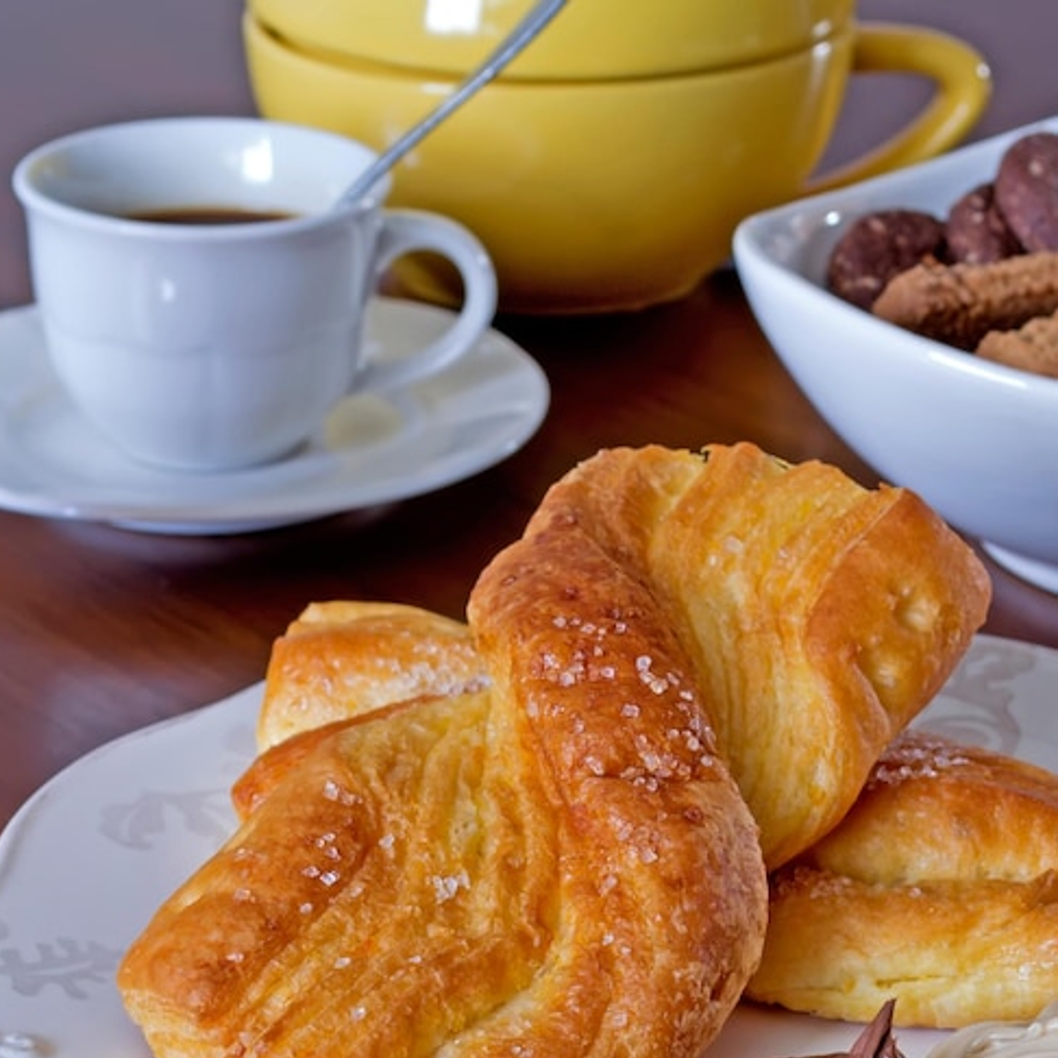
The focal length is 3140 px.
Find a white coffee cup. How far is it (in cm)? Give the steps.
Position in the image: (223, 284)
Edge pixels: (31, 257), (488, 323)
Apparent size = √((488 − 31)² + (323 − 257)²) = 462 px
Real size ≈ 9.1 cm
Distance = focal length × real size ÷ apparent size = 3140 × 9.1 ÷ 462 = 61.8 cm
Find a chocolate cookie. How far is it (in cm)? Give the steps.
Position in the image: (882, 251)
Edge pixels: (828, 286), (937, 218)
Apparent size = √((937 − 828)² + (286 − 218)²) = 128 px
Real size ≈ 2.6 cm
Distance = focal length × real size ÷ apparent size = 3140 × 2.6 ÷ 128 = 63.8 cm
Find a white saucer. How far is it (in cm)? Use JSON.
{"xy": [253, 499], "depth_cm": 60.2}
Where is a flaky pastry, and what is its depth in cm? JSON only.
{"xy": [549, 819], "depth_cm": 47.1}
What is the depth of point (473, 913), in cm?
46.1
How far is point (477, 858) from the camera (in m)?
0.468
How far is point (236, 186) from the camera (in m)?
0.655
